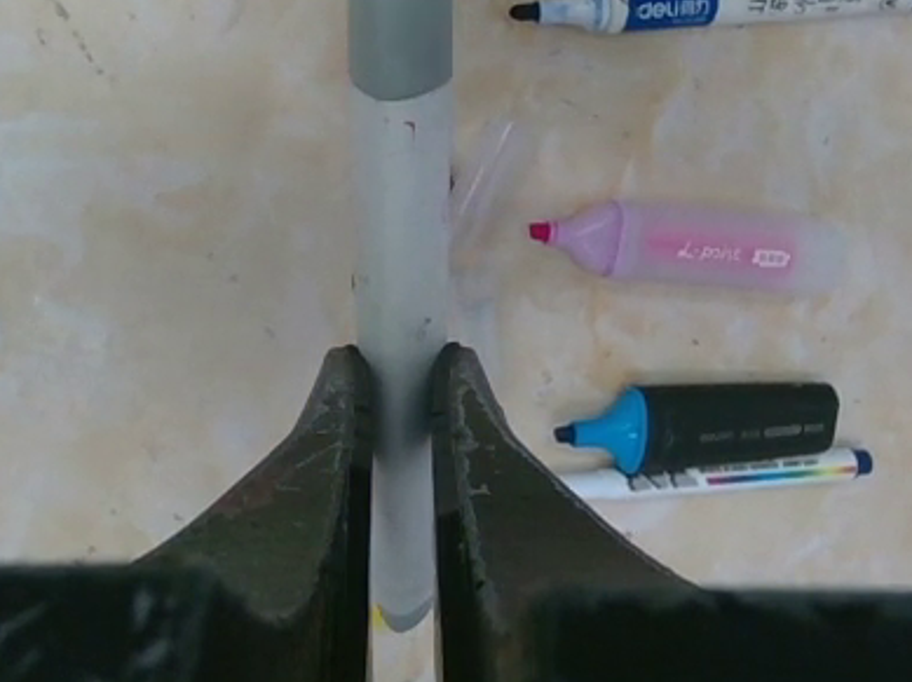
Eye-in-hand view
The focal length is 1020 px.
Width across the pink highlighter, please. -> 2.2 centimetres
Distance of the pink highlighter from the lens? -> 29.2 centimetres
